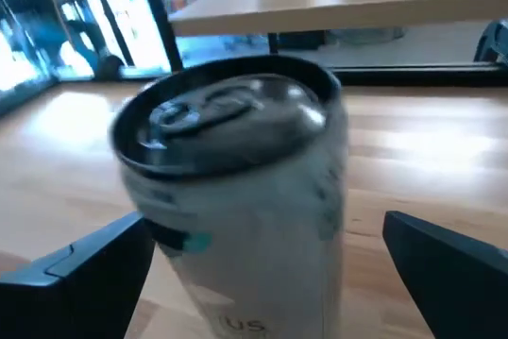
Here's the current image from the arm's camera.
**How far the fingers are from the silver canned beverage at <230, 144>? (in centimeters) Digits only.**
5.3

